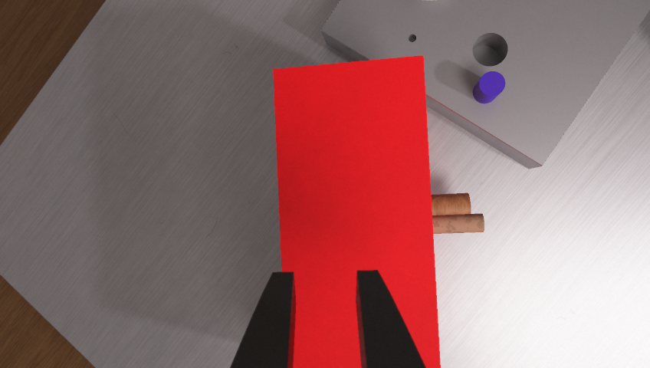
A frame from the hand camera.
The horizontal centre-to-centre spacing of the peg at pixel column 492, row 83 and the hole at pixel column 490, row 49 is 27 millimetres.
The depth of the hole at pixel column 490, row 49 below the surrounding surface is 24 millimetres.
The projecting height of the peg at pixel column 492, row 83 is 21 millimetres.
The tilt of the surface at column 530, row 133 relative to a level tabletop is 0°.
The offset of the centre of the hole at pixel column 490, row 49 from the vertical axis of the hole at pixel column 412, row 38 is 48 millimetres.
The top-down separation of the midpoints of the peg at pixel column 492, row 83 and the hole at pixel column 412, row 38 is 57 millimetres.
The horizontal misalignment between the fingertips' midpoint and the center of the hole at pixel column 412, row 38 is 127 millimetres.
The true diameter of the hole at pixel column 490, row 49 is 21 millimetres.
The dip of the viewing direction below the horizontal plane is 81°.
